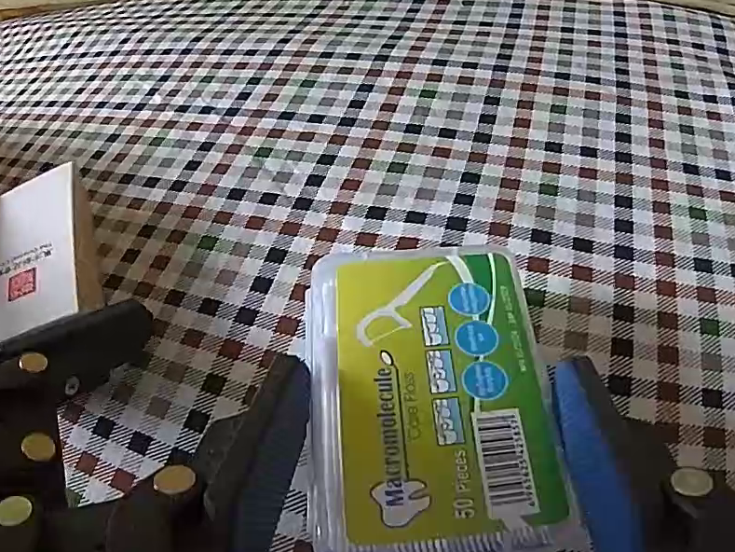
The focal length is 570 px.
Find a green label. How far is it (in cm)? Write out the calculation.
Position in the image: (445, 426)
Opposite edges: (340, 406), (541, 386)
Apparent size = √((541 - 340)² + (406 - 386)²) = 202 px
True size ≈ 4.1 cm
Depth = focal length · true size / apparent size = 570 · 4.1 / 202 = 11.6 cm
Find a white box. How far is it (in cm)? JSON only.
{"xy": [41, 275], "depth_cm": 14.2}
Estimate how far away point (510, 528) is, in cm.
9.6
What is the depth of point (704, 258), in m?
0.170
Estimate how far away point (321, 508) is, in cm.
9.8
